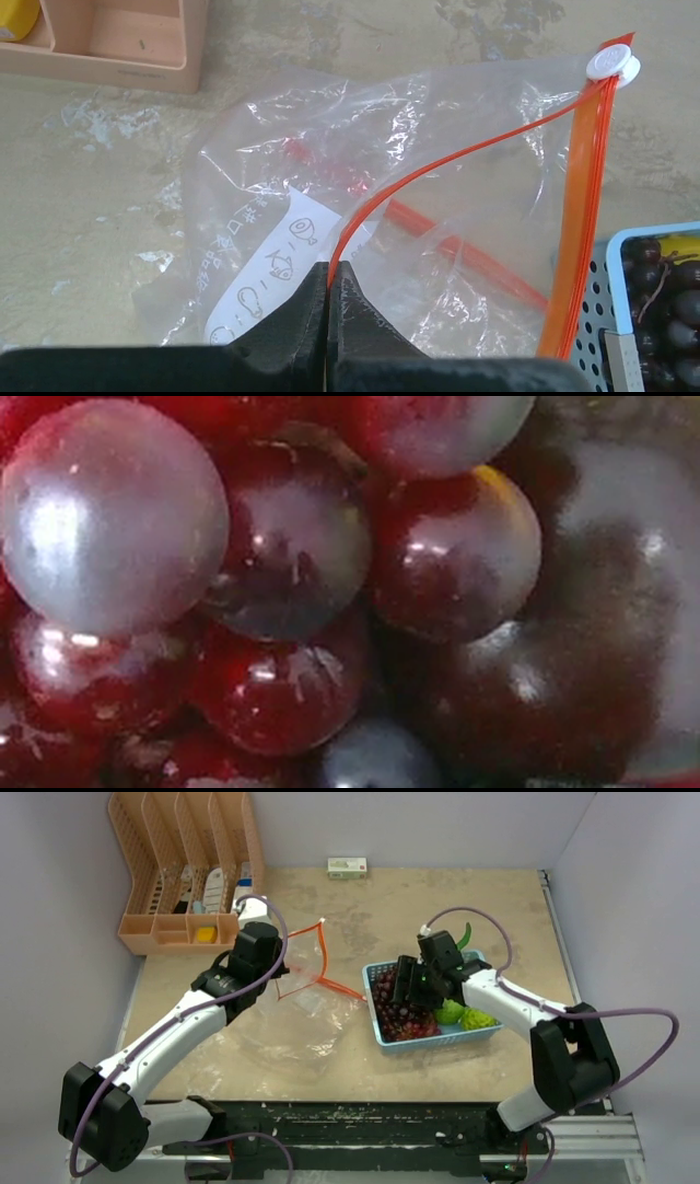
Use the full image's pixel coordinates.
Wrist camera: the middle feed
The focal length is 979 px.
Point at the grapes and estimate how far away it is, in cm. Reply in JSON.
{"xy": [177, 540], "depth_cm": 8.5}
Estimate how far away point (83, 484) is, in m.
0.081
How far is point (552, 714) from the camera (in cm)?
11.6
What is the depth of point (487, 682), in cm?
11.6
